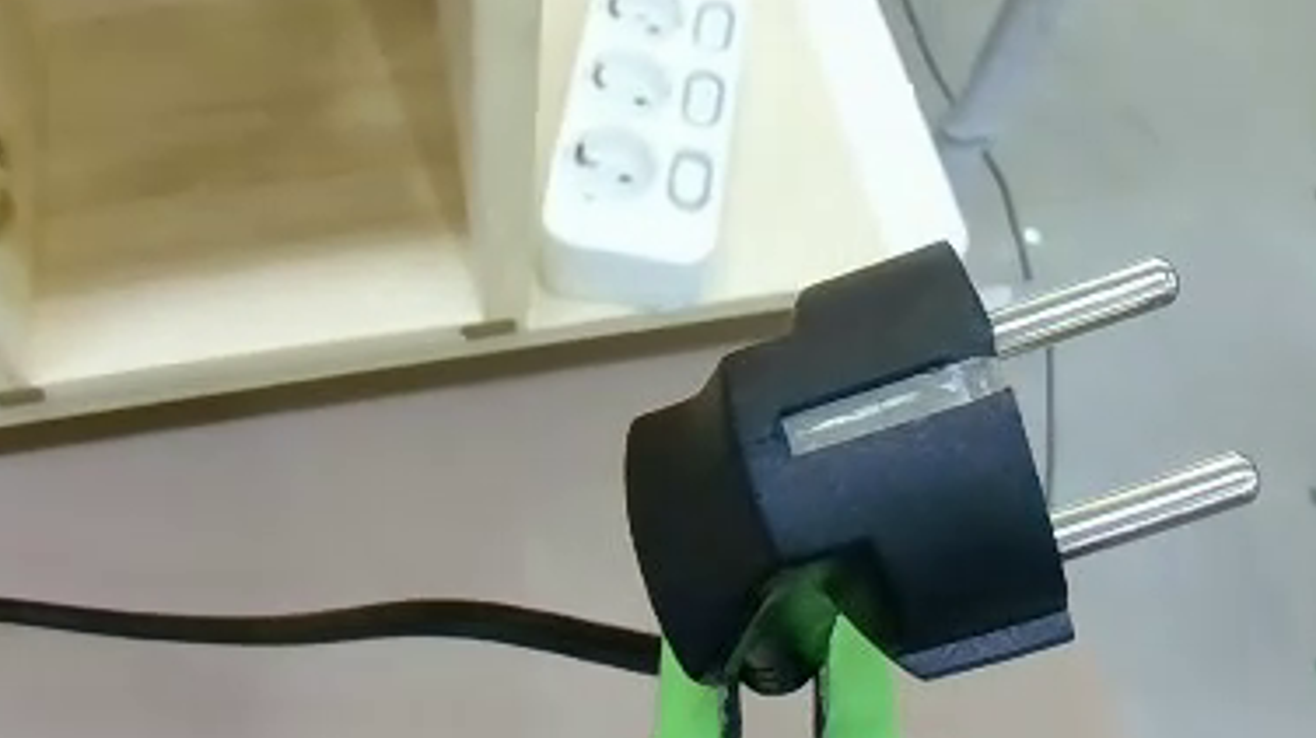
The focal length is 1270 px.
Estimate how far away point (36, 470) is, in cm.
48.6
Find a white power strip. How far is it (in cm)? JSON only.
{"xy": [642, 166], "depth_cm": 50.0}
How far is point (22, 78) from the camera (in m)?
0.458
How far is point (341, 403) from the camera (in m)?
0.525
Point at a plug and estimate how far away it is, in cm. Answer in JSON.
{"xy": [852, 473], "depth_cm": 11.5}
